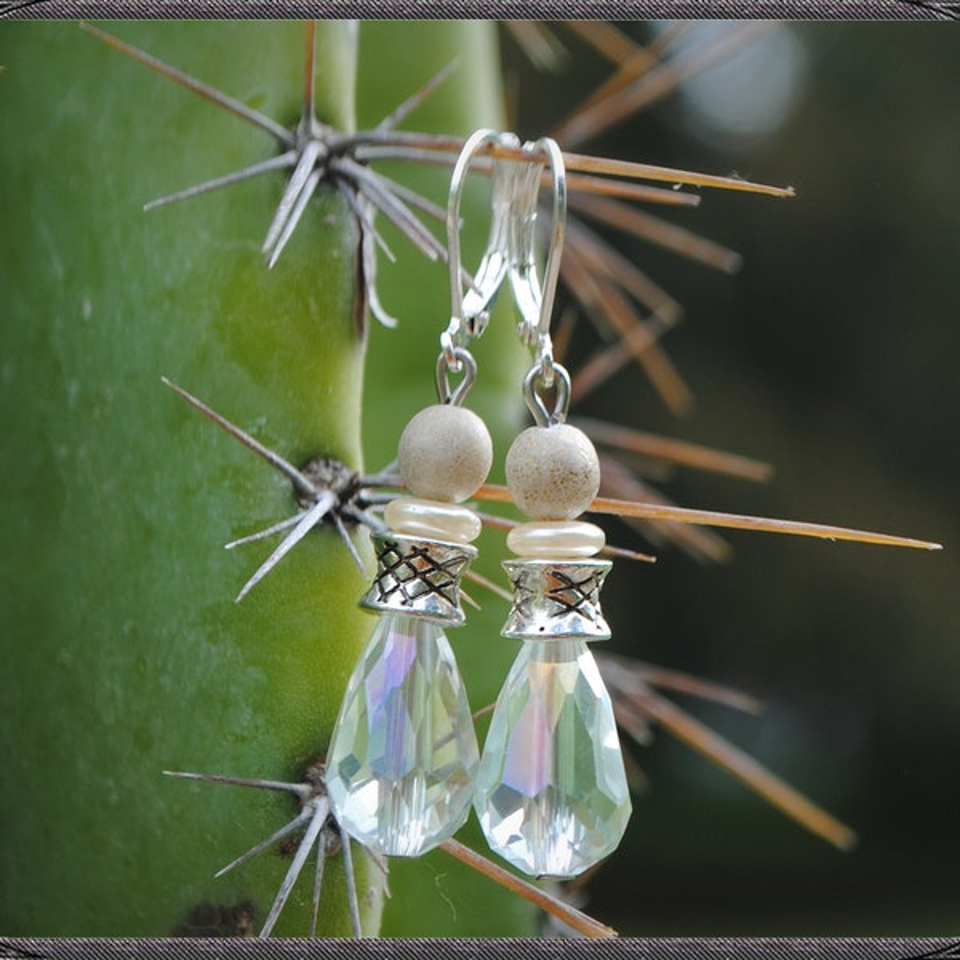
Input: Determine the length of the earring at pixel column 551, row 613. [centimetres]
Output: 5.0 centimeters.
Input: Length of the clear crystal teardrop bead at pixel column 404, row 743? [centimetres]
Output: 1.6 centimeters.
Input: How much is the width of the clear crystal teardrop bead at pixel column 404, row 743? [centimetres]
Output: 1.0 centimeters.
